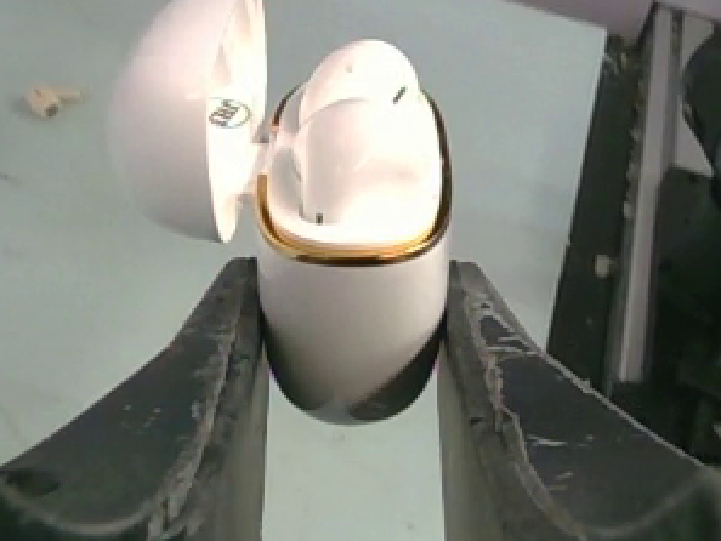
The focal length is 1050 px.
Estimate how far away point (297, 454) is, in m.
0.397
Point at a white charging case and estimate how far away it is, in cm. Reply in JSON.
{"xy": [345, 277], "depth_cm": 11.1}
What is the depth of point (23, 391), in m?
0.398
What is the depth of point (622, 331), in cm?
47.7
